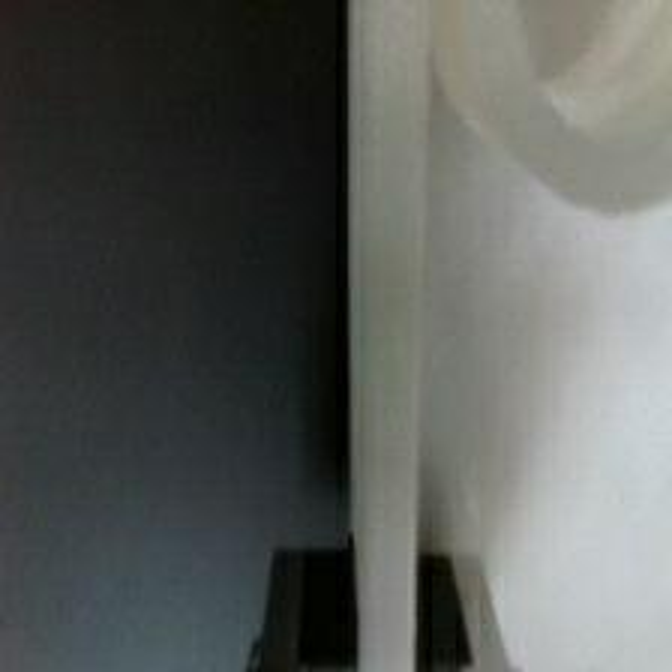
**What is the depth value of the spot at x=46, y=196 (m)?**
approx. 0.082 meters

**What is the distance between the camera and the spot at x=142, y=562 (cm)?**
approx. 9.7 centimeters

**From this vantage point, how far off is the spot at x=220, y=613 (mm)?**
approx. 99 millimeters

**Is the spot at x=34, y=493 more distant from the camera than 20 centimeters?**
no

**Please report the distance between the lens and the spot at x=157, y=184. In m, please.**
approx. 0.083 meters

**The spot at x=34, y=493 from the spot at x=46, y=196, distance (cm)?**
approx. 3.5 centimeters

